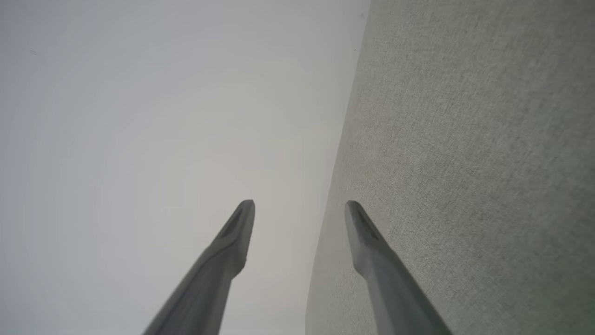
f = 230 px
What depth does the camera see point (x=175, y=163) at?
From the viewpoint of this photo, point (x=175, y=163) is 23.6 in away.
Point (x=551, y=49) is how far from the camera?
The estimated depth of point (x=551, y=49) from the camera is 3.6 in.
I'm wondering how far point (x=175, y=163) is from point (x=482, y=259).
In the real scene, point (x=482, y=259) and point (x=175, y=163) are separated by 25.1 in, point to point.
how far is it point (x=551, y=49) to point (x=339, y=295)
The estimated distance from point (x=339, y=295) to point (x=551, y=49) is 13.6 in.
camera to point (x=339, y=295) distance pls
The range from the camera to point (x=339, y=295) is 13.2 in.
